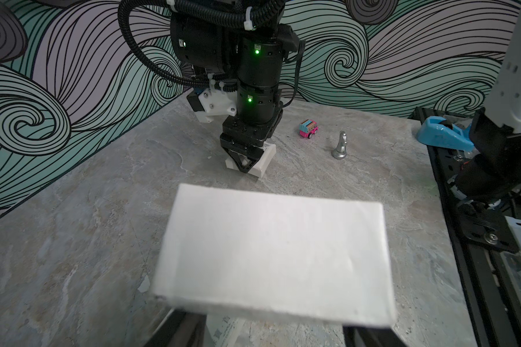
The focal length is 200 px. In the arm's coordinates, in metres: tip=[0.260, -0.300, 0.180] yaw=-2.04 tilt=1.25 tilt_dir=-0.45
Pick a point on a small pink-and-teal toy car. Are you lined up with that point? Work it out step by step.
Small pink-and-teal toy car: pixel (307, 127)
Going straight down, the gripper lands at: (274, 286)
Gap right in the image ≈ 0.070 m
Gap up in the image ≈ 0.363 m
Image right, in the arm's axes = (cos(yaw), sin(yaw)) = (cos(-2.04), sin(-2.04)) = (-0.452, -0.892)
Image up, in the arm's axes = (-sin(yaw), cos(yaw)) = (0.892, -0.452)
Move = gap right × image right + gap up × image up = 0.070 × (-0.452, -0.892) + 0.363 × (0.892, -0.452) = (0.292, -0.227) m
Target = tip + move = (0.260, -0.300) + (0.292, -0.227) = (0.552, -0.527) m
Length of the move = √(0.292² + (-0.227)²) = 0.370 m
Lined up (within 0.02 m)? 0.370 ≥ 0.02, so no
